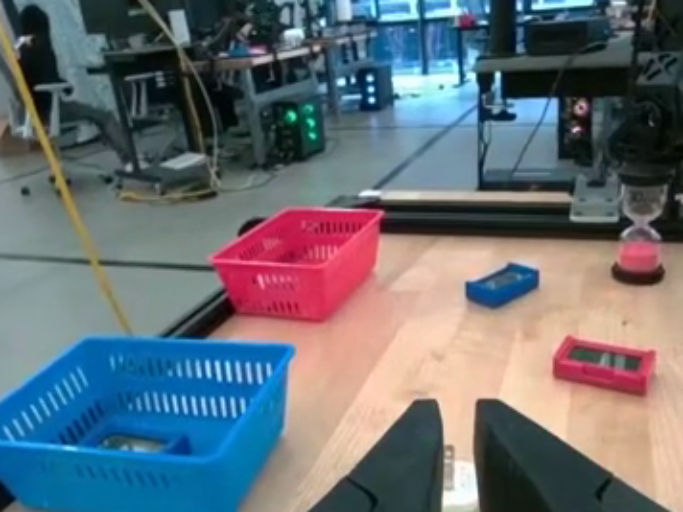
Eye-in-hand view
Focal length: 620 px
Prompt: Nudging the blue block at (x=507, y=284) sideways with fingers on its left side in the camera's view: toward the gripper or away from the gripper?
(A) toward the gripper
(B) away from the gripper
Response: (B) away from the gripper

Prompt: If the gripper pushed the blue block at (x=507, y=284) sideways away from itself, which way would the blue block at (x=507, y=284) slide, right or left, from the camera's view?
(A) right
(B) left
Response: (A) right

